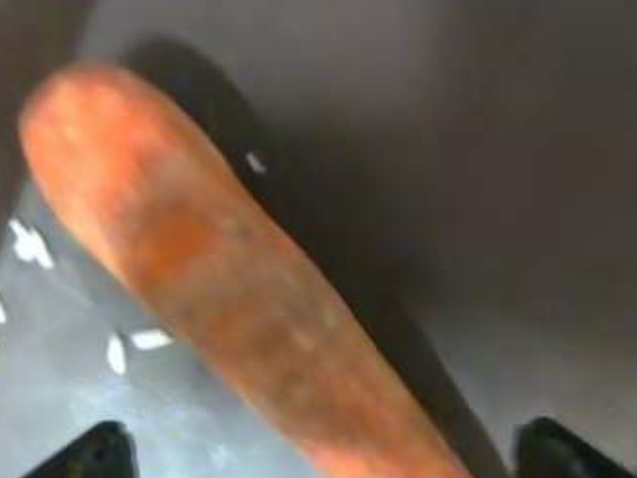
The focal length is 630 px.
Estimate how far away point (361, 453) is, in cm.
10.2
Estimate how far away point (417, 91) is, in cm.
12.0
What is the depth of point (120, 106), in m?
0.10
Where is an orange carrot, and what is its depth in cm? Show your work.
Position in the image: (145, 193)
Endpoints: (230, 387), (330, 287)
Size in the image = √((330 − 230)² + (387 − 287)²) = 141 px
True size ≈ 2.3 cm
Distance from the camera = focal length × true size ÷ size in the image = 630 × 2.3 ÷ 141 = 10.3 cm
